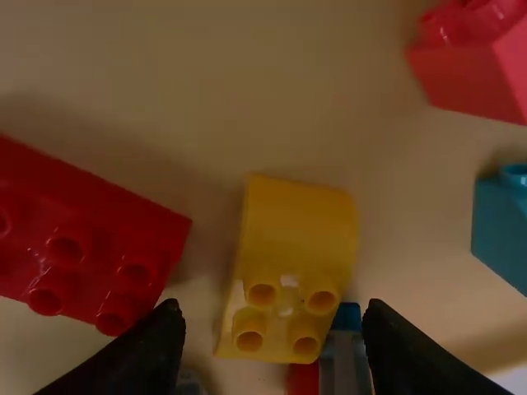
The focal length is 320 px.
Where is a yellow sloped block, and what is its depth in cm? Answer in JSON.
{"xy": [300, 234], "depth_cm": 8.4}
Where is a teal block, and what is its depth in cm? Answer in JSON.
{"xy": [502, 226], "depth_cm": 9.7}
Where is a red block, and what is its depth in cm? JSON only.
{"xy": [81, 246], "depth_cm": 7.5}
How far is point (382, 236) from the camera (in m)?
0.11
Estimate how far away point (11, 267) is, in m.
0.08
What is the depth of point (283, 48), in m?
0.08
